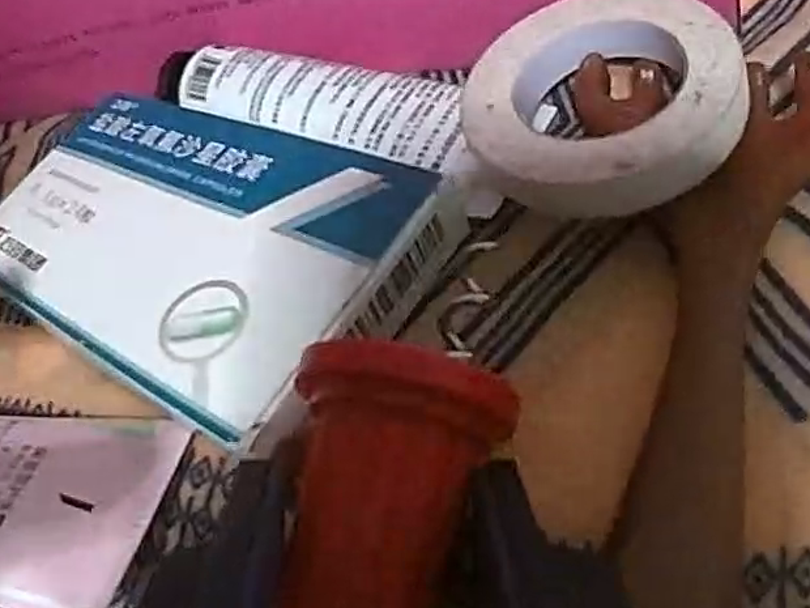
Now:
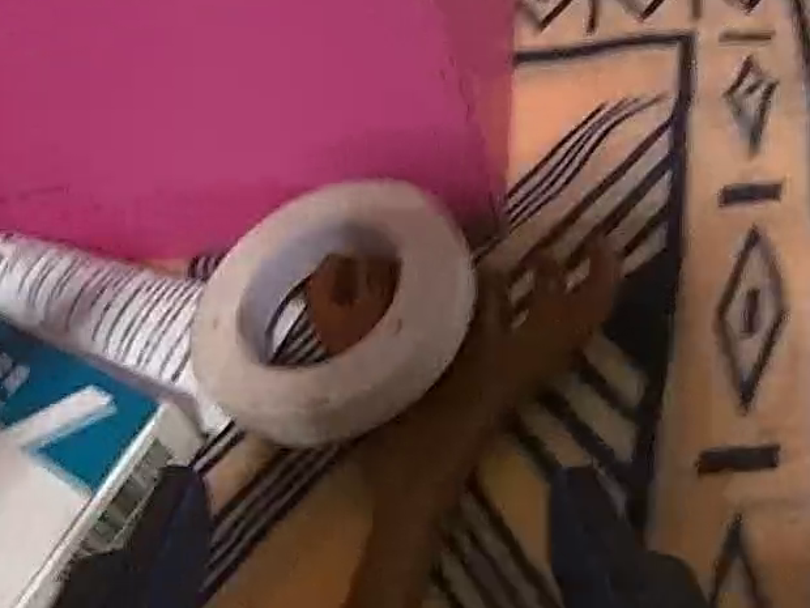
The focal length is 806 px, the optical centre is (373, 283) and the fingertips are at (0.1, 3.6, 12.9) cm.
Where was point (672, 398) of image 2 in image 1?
out of view
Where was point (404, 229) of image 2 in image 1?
[679, 23]
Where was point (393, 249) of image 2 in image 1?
[670, 40]
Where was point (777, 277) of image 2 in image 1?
out of view
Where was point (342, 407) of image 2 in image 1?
[649, 169]
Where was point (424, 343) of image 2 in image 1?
[722, 115]
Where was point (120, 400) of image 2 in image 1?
[392, 177]
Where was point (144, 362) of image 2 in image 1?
[399, 152]
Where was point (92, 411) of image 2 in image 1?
[357, 188]
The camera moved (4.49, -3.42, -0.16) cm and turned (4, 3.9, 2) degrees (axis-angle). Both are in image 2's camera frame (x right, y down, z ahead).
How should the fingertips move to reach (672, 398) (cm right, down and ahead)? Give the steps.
In image 1: out of view, so can't triangulate
Depth ≈ 14.4 cm
Right of the camera ≈ 5.7 cm
Down from the camera ≈ 2.2 cm
From the fingertips = (right, down, depth) - fingertips = (5.7, 2.2, 14.4) - (0.1, 3.6, 12.9) = (5.6, -1.4, 1.5) cm
Between the fingers? no
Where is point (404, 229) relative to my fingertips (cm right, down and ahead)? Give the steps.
In image 1: (679, 23)
Lens distortion: too large to triangulate
Depth ≈ 16.2 cm
Right of the camera = (x - centre x) * depth / focal length = (404 - 373) * 16.2 / 806 = 0.6 cm
Down from the camera = (y - centre y) * depth / focal length = (229 - 283) * 16.2 / 806 = -1.1 cm
From the fingertips = (right, down, depth) - fingertips = (0.6, -1.1, 16.2) - (0.1, 3.6, 12.9) = (0.5, -4.7, 3.3) cm
Between the fingers? no
